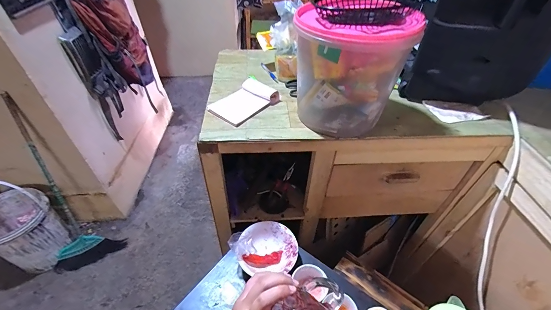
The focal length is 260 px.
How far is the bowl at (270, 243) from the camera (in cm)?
71.2
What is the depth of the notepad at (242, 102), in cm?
72.0
